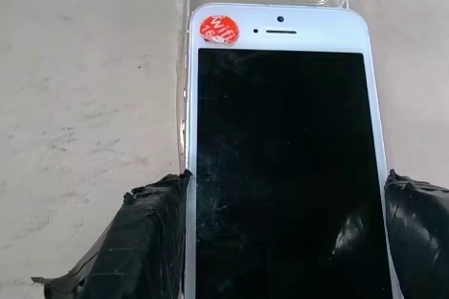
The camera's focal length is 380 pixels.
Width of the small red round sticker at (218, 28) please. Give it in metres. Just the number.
0.012
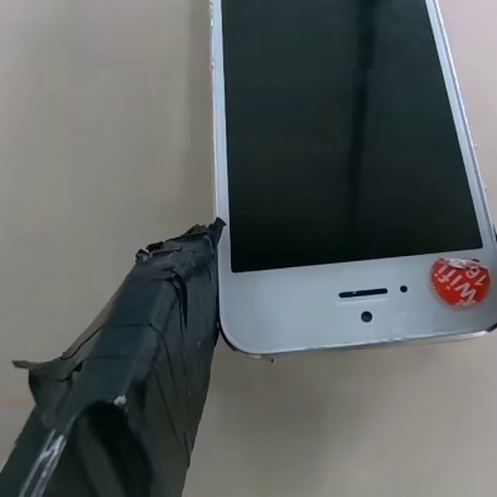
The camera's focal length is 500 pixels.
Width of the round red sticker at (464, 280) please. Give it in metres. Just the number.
0.011
